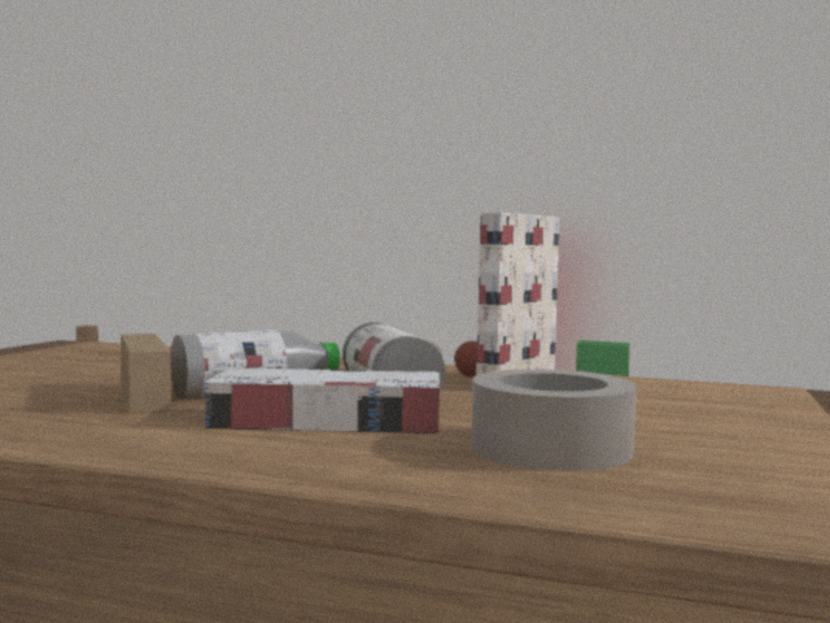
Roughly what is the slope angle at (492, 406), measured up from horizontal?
90 degrees.
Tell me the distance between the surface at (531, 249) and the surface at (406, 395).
27.7 centimetres.
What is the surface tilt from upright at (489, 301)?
0 degrees.
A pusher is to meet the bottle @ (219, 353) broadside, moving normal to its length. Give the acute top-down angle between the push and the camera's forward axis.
32 degrees.
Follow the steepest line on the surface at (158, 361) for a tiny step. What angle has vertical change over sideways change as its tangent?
90 degrees.
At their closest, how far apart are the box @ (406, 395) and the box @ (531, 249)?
12.4 centimetres.
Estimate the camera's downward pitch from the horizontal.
5 degrees.
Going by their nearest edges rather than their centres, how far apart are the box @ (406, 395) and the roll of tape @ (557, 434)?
3.1 centimetres.
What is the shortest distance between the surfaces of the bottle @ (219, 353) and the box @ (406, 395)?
4.0 centimetres.
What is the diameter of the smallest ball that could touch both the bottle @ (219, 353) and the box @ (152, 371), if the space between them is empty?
0.8 centimetres.
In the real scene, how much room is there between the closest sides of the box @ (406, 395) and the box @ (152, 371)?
4.6 centimetres.
